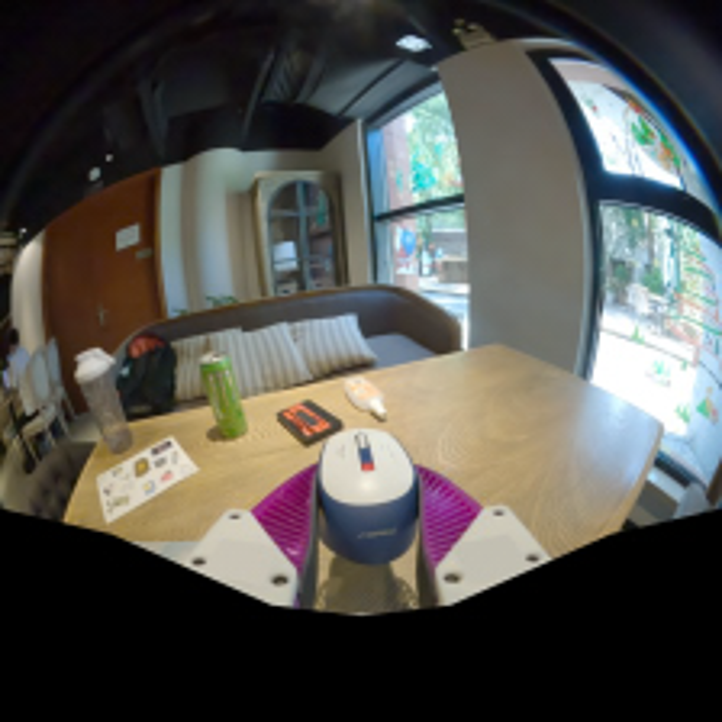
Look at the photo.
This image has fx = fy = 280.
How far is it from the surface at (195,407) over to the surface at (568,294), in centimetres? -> Around 167.2 centimetres.
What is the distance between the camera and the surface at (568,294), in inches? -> Around 36.2 inches.
